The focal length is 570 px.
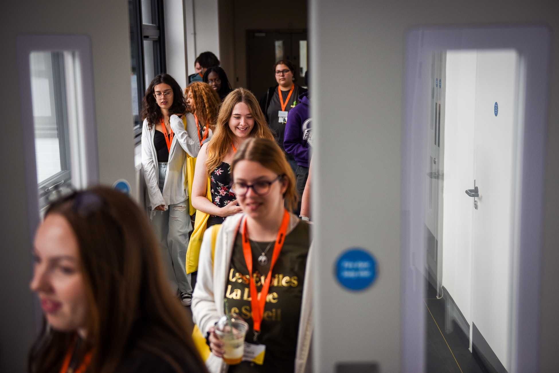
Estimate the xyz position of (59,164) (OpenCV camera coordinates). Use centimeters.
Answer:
(-102, -10, 266)

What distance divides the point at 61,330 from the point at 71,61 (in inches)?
34.8

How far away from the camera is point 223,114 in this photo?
347cm

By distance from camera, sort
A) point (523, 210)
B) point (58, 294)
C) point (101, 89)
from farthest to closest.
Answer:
1. point (101, 89)
2. point (523, 210)
3. point (58, 294)

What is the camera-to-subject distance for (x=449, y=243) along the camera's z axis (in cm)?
402

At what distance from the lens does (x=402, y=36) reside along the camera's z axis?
1.53 meters

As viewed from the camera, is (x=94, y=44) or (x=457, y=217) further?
(x=457, y=217)

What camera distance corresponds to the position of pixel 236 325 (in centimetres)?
190

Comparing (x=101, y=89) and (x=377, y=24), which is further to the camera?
(x=101, y=89)

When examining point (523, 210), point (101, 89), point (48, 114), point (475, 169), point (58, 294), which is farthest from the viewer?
point (475, 169)

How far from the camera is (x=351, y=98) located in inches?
60.0

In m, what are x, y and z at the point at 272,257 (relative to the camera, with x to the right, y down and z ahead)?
(-0.03, 0.25, 2.04)

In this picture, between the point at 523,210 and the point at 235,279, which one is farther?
the point at 235,279

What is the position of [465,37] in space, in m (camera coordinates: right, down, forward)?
(0.51, -0.41, 1.56)

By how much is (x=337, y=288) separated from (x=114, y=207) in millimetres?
659

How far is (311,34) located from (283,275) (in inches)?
34.7

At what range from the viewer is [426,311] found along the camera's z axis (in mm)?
3418

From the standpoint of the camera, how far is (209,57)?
6637 mm

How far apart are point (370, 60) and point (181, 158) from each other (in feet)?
9.88

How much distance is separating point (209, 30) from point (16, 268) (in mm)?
7267

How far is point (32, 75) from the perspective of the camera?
1.78m

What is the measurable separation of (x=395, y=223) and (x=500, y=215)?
4.79ft

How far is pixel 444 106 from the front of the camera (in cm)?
387
